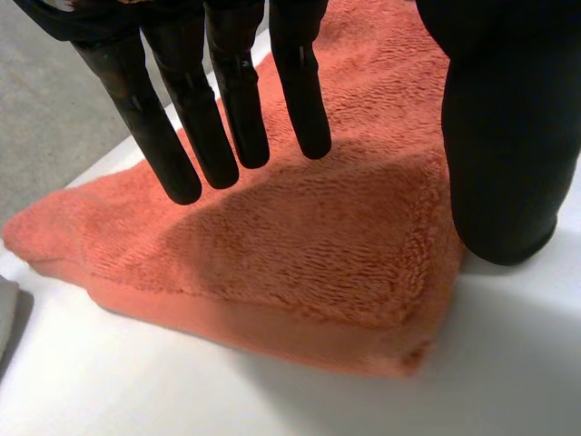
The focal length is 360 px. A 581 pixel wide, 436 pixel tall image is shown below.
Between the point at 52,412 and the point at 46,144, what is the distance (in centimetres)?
52.7

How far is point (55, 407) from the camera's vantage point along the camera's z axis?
0.14m

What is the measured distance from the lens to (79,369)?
0.15m

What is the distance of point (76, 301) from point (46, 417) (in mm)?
74

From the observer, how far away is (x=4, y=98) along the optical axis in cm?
50.5

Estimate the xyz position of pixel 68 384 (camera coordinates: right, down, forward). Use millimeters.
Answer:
(-95, 70, 151)

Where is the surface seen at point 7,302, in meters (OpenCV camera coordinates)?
(-0.176, 0.051, 0.219)

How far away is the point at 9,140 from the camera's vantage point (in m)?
0.52

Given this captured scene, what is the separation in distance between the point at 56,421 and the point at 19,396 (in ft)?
0.13

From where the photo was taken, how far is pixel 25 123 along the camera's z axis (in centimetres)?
52.4

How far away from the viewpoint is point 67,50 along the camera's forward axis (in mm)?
535

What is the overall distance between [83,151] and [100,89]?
0.10 m

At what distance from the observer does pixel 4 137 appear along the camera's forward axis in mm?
514

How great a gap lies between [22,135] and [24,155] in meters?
0.03

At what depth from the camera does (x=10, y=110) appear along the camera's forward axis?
511 mm

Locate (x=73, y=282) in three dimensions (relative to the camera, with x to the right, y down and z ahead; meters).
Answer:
(-0.133, 0.037, 0.215)

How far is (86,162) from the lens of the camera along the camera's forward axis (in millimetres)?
579
